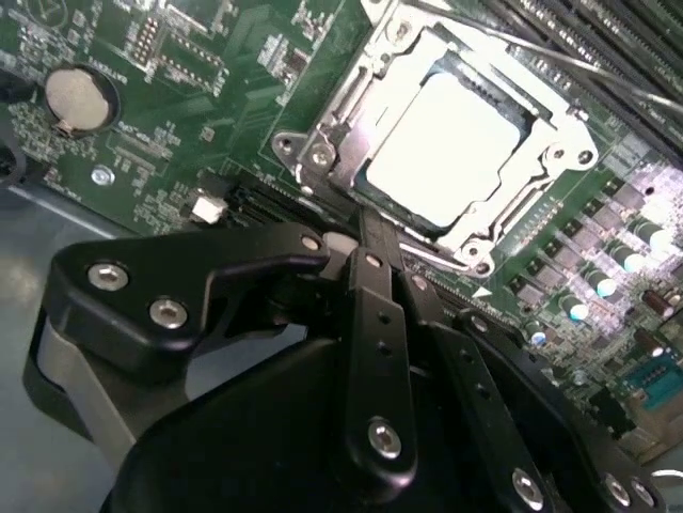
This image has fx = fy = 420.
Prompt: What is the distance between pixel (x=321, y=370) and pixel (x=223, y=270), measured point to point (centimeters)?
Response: 2.8 centimetres

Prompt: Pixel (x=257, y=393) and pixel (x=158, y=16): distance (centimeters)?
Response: 12.8 centimetres

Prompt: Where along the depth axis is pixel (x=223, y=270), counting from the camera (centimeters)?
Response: 8.6 centimetres

